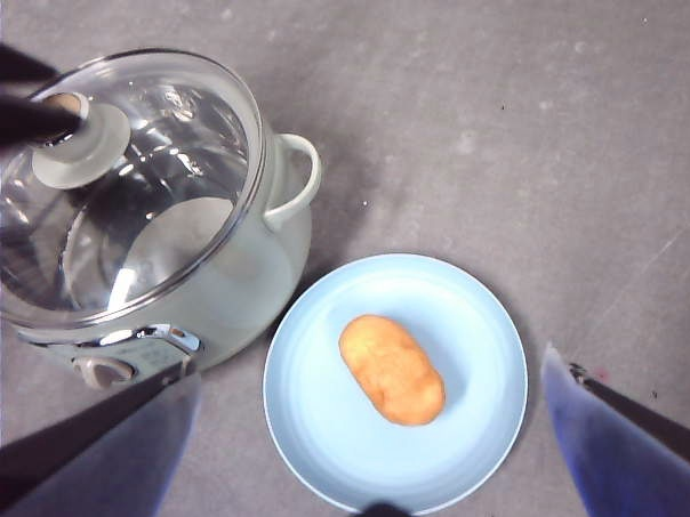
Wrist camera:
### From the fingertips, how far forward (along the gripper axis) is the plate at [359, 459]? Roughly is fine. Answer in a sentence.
Along where the gripper points, the separation between its tips and the plate at [359, 459] is 19 cm.

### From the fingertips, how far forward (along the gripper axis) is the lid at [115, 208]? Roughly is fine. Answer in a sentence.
Along where the gripper points, the separation between its tips and the lid at [115, 208] is 35 cm.

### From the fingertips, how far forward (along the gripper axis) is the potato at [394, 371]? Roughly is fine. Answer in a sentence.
Along where the gripper points, the separation between its tips and the potato at [394, 371] is 19 cm.

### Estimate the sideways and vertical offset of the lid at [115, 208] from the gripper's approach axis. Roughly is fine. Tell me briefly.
Move the gripper 24 cm left and 4 cm down.

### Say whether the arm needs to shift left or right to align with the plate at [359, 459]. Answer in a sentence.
To bring the tool in line with the plate at [359, 459], nudge it left.

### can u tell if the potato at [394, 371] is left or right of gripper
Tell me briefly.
Measured against the claw, the potato at [394, 371] lies right.

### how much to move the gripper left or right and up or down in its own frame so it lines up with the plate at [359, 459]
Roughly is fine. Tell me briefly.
It's 1 cm left and 20 cm down.

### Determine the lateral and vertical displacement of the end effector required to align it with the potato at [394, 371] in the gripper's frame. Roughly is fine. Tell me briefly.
Move the gripper 1 cm right and 12 cm down.

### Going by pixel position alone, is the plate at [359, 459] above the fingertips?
No.

